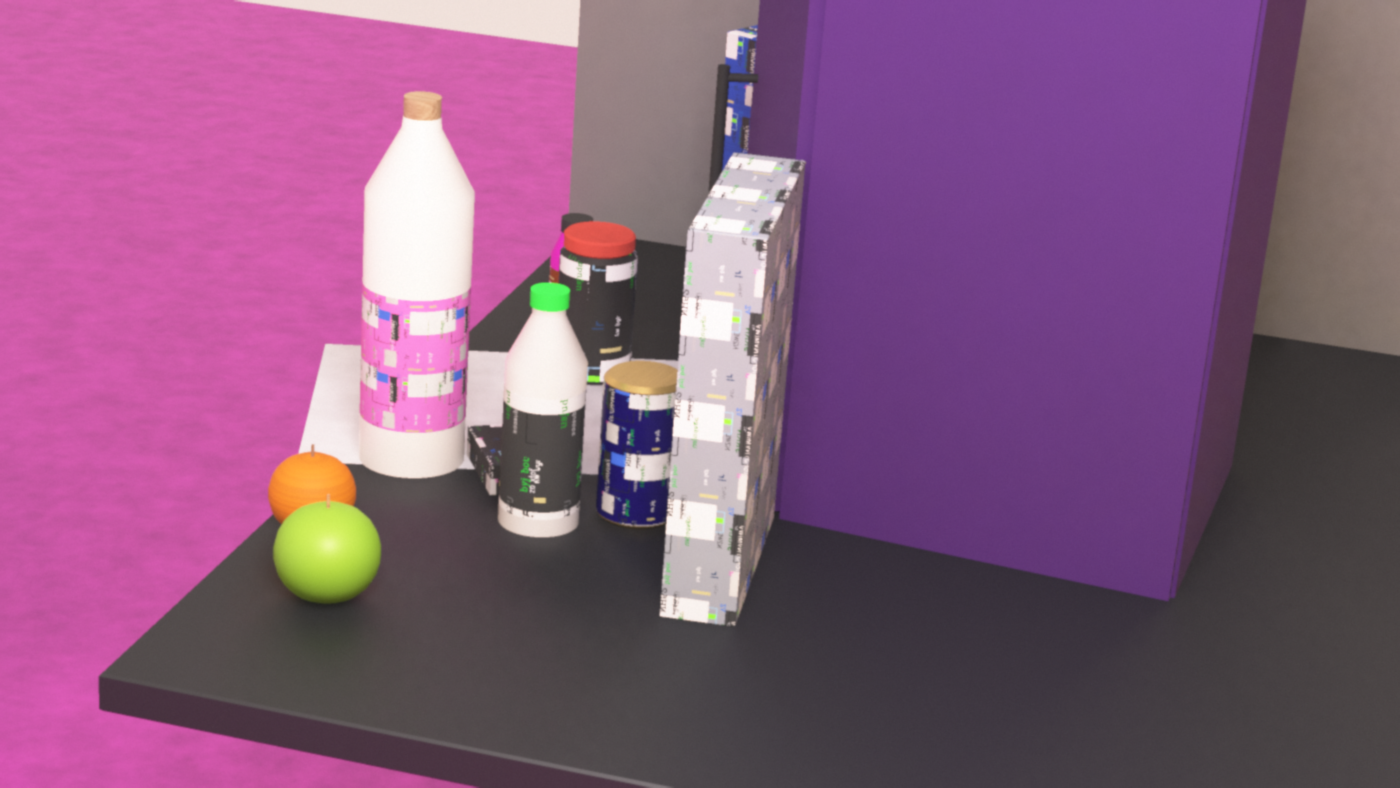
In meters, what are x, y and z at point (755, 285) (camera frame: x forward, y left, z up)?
(1.780, -0.039, 0.076)

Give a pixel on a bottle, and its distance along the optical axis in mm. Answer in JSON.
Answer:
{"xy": [543, 421], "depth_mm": 1963}

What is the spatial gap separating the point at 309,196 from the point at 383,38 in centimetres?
142.9

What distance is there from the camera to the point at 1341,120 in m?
2.473

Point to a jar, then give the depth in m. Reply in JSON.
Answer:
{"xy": [600, 292], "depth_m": 2.268}

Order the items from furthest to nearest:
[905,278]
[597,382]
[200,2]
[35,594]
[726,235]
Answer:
[200,2] → [35,594] → [597,382] → [905,278] → [726,235]

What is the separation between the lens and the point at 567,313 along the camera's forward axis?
2.285 m

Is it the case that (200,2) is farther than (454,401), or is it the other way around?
(200,2)

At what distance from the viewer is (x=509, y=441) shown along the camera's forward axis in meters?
1.982

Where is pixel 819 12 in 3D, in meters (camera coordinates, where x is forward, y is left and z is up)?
(1.917, -0.090, 0.288)

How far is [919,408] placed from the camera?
198.9 cm

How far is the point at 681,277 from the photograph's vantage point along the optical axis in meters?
2.603

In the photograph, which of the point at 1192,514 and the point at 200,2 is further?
the point at 200,2

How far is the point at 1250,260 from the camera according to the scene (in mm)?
2045

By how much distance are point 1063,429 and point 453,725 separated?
54.4 cm

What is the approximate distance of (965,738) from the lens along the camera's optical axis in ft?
5.731

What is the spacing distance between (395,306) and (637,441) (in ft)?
0.741

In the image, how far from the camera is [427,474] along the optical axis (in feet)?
6.856

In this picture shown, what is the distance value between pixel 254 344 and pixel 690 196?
2158mm
